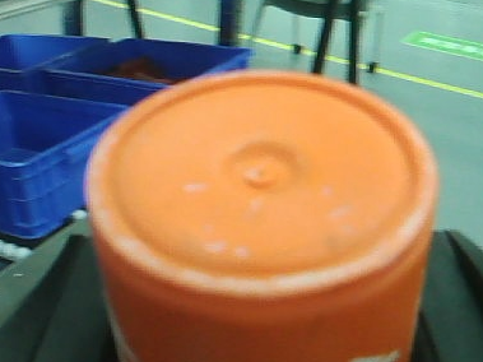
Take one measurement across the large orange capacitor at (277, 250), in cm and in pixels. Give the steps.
Actual size ≈ 4.2 cm
Edge pixels: (96, 250), (428, 250)
Apparent size = 428 - 96 = 332 px
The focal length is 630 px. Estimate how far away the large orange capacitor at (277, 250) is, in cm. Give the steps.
Depth = focal length · actual size / apparent size = 630 · 4.2 / 332 = 8.0 cm
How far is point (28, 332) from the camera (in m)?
0.087
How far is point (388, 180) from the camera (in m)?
0.082
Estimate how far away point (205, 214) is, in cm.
7.8
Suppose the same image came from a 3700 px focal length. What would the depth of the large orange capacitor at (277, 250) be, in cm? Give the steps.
Depth = focal length · actual size / apparent size = 3700 · 4.2 / 332 = 46.8 cm
